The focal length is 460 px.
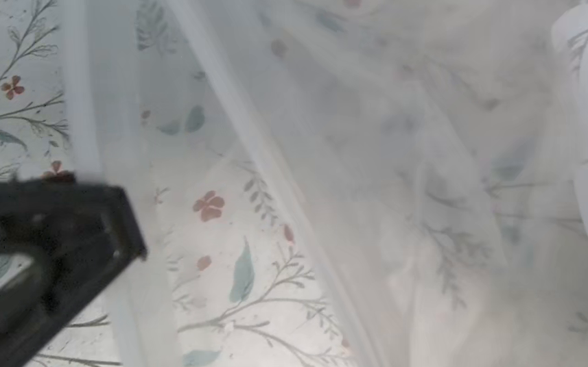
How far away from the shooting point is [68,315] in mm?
96

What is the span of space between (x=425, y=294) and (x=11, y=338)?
0.181 meters

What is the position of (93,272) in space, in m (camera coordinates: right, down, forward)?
(-0.035, 0.015, 0.097)

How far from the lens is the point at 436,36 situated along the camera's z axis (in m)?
0.258

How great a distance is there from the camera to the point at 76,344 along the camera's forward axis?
0.912 feet

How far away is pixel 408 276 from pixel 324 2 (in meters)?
0.161

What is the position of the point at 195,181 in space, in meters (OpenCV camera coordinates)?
(-0.050, -0.002, 0.278)

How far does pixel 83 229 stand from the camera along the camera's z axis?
9.6 centimetres

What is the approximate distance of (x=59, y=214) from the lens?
0.093 m

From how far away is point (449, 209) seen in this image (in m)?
0.236

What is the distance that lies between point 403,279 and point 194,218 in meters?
0.119

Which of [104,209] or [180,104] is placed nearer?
[104,209]

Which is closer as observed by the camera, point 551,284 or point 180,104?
point 551,284

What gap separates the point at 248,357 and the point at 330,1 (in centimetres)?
19.3

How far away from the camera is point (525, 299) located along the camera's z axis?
216mm

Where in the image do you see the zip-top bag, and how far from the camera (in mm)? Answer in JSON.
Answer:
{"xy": [478, 48], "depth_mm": 248}

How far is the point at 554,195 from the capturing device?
0.221m
